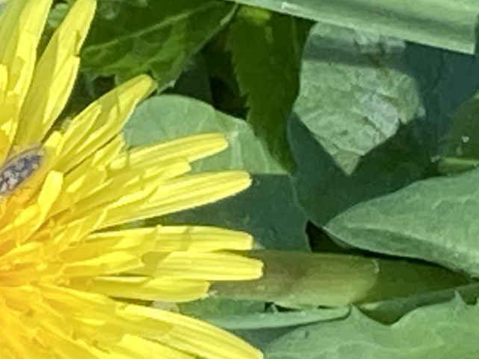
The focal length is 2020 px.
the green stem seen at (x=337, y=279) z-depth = 14.0 centimetres
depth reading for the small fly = 13.4 centimetres
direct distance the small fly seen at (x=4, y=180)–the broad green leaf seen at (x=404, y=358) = 3.0 centimetres
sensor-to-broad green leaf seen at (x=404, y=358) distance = 13.7 centimetres
